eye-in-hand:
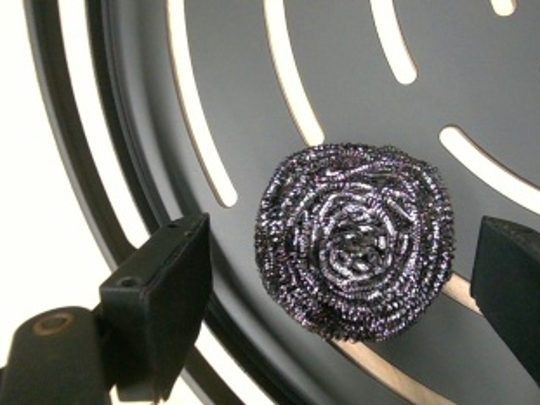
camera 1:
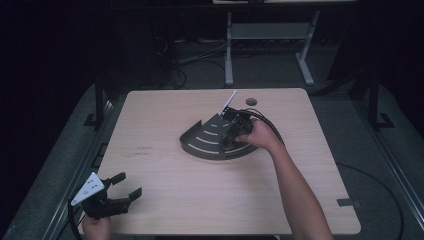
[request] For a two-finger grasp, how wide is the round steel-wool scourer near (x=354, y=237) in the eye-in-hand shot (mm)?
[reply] 57 millimetres
